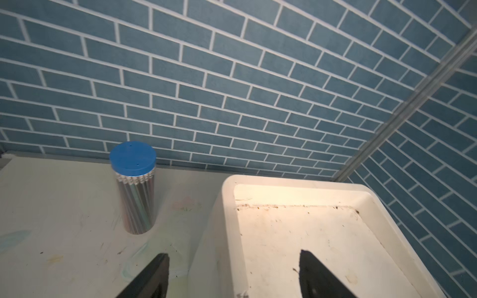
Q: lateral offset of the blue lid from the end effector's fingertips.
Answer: 16.5 cm to the left.
